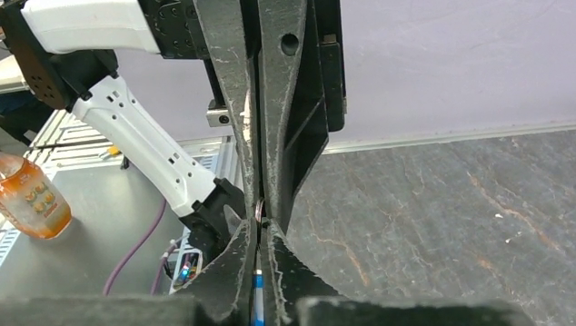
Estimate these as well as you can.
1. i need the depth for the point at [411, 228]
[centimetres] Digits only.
62.3
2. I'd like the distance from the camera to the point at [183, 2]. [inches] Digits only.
7.1
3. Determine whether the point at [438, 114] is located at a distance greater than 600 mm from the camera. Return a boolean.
true
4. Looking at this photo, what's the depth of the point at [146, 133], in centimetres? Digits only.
47.8
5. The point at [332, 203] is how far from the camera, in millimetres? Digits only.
680
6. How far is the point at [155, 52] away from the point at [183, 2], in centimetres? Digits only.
16.3
